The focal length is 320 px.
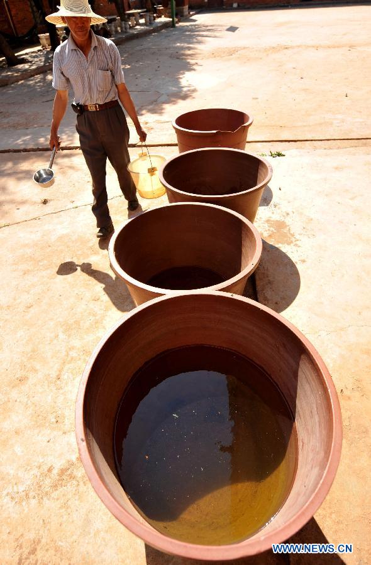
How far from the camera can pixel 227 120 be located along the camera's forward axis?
14.6 feet

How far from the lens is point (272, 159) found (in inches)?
204

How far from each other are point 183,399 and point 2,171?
5.29 meters

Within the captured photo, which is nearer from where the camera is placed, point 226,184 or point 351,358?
point 351,358

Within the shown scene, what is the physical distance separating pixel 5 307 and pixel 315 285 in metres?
3.10

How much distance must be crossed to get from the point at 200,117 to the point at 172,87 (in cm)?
552

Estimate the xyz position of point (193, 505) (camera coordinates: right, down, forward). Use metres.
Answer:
(0.05, 1.18, 1.69)

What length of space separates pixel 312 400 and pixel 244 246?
4.15 ft

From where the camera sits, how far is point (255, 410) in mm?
2027

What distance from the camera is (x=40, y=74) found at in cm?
1145

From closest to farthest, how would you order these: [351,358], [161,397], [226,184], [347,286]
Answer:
[161,397] < [351,358] < [347,286] < [226,184]

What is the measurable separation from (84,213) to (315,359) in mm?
3735

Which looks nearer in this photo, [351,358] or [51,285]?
[351,358]

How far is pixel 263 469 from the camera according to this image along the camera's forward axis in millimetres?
1780

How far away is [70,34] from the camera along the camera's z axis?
9.11ft

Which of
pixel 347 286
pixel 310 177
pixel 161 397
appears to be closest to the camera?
pixel 161 397

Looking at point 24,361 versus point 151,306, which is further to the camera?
point 24,361

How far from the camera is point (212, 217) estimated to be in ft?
8.71

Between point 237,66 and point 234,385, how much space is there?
11.5 meters

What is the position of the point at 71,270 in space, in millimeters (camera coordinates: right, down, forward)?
(-1262, -136, 3535)

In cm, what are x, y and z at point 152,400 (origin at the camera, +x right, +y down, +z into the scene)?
(-22, 78, 210)

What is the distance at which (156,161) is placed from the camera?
421 cm

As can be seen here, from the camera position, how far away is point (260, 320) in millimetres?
1818
